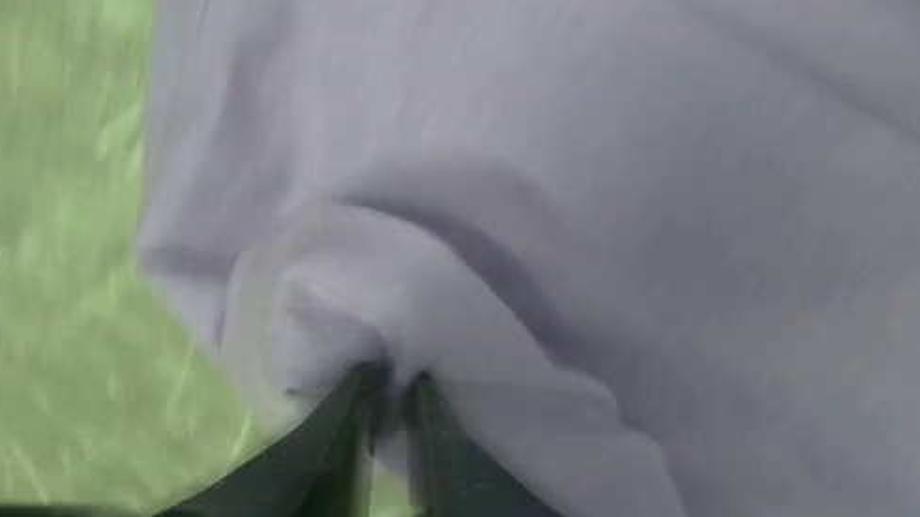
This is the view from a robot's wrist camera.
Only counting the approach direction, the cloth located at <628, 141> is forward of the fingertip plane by 5.3 cm.
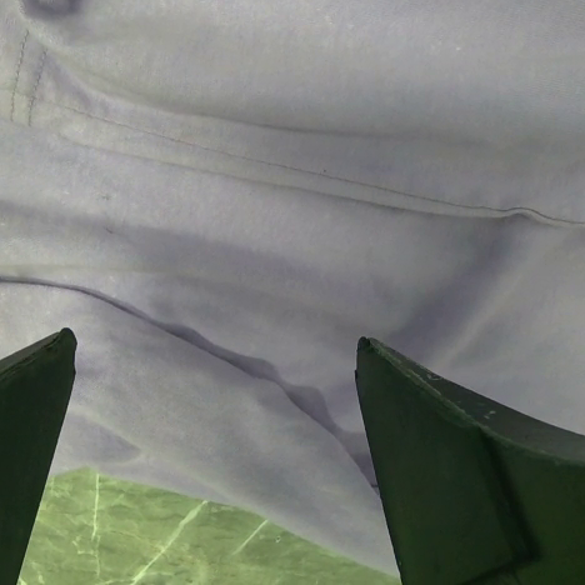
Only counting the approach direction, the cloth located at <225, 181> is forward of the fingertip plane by 6.6 cm.
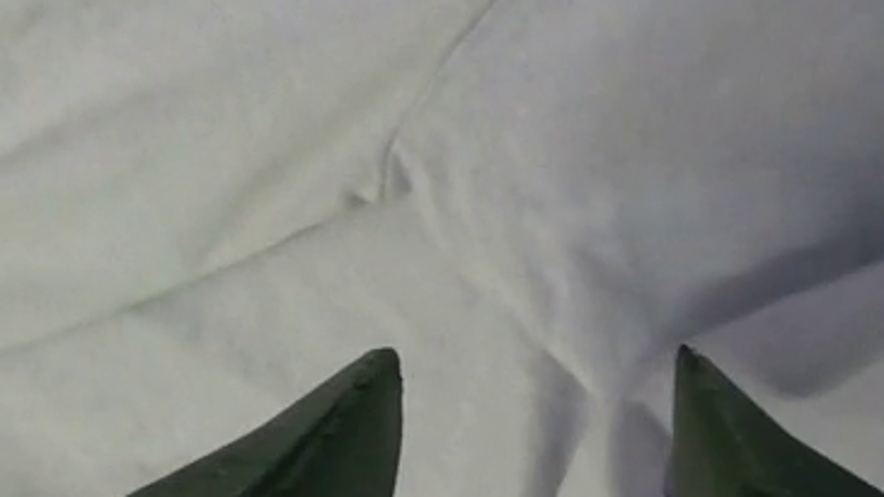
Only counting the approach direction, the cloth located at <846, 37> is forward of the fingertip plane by 4.8 cm.
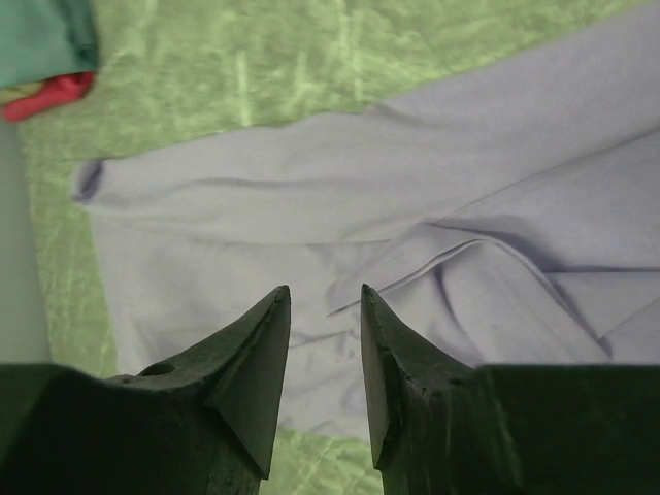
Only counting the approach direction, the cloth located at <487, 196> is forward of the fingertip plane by 9.1 cm.
